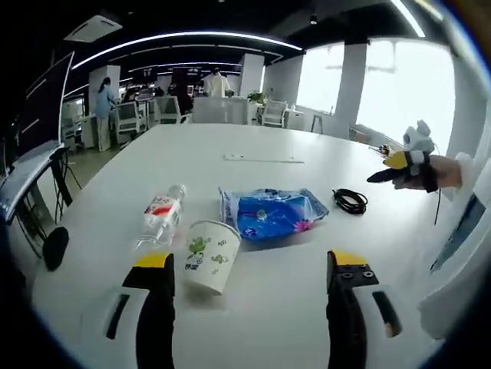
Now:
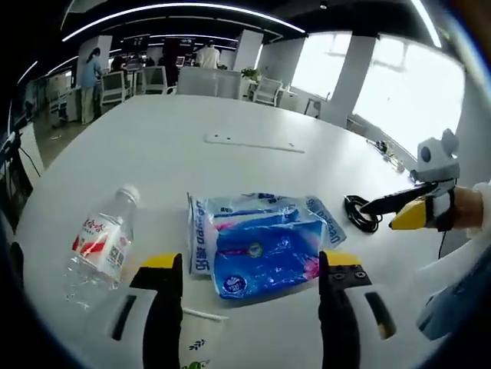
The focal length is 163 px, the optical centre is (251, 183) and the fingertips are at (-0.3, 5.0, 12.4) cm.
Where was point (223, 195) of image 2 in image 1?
[241, 191]
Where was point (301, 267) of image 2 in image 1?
[292, 225]
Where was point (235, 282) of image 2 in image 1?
[250, 231]
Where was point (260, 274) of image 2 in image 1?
[265, 228]
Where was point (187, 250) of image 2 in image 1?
[220, 219]
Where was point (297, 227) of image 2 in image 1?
[288, 202]
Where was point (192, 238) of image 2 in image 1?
[223, 212]
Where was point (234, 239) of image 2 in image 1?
[248, 206]
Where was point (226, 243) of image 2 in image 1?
[245, 207]
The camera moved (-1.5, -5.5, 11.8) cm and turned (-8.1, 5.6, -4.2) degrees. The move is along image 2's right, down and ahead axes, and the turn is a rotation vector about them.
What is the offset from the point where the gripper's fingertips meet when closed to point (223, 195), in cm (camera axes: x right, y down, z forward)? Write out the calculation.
In image 1: (241, 191)
Lens distortion: small
Without the rotation = (241, 191) rotated by (8.1, -5.6, 4.2) degrees = (225, 167)
Shift in y = 167 - 195 = -28 px
Pixels from centre = 167 - 183 = -16 px
Depth = (focal length × move down - pixels from centre × move ahead) / shift = (163 × (-5.5) - (-16) × 11.8) / (-28) = (-896.5 - (-188.8)) / (-28) = -707.7 / (-28) = 25.3 cm
Right of the camera = (x - centre x) × depth / focal length = (223 - 251) × 25.3 / 163 = -4.3 cm
Down from the camera = (y - centre y) × depth / focal length = (195 - 183) × 25.3 / 163 = 1.9 cm
Offset = (right, down, depth) - fingertips = (-4.3, 1.9, 25.3) - (-0.3, 5.0, 12.4) = (-4.0, -3.1, 12.9) cm
Between the fingers? no
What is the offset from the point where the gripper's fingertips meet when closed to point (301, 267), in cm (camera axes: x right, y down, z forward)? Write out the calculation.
In image 1: (292, 225)
Lens distortion: too large to triangulate
Estimated depth ≈ 15.5 cm
Right of the camera ≈ 5.5 cm
Down from the camera ≈ 9.2 cm
Offset = (right, down, depth) - fingertips = (5.5, 9.2, 15.5) - (-0.3, 5.0, 12.4) = (5.8, 4.2, 3.1) cm
Between the fingers? no
